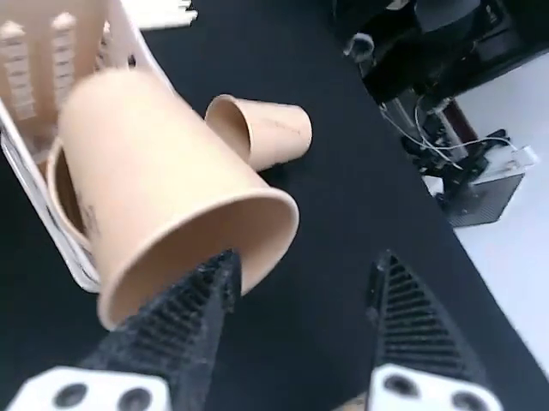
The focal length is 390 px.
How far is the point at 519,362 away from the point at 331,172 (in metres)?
0.381

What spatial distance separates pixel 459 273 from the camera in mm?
514

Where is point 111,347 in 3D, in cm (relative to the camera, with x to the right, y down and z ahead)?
(-3.6, 3.4, 8.8)

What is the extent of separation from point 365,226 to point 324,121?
0.133 meters

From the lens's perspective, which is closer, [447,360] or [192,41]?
[447,360]

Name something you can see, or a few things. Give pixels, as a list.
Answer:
- tan paper cup (163, 181)

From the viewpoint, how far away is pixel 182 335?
0.305 ft

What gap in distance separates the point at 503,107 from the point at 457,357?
1.522 m

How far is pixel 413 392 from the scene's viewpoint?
75mm

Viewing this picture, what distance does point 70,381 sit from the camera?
7.4 centimetres

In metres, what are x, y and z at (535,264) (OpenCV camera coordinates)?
(0.549, 0.137, 0.808)

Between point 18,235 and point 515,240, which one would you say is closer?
point 18,235

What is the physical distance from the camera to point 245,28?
43.3cm

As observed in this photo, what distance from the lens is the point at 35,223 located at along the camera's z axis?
0.299 metres

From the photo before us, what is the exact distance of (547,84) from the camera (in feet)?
3.981

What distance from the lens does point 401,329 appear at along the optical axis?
9.4cm

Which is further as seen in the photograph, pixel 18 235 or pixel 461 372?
pixel 18 235

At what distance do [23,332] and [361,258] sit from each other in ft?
1.070
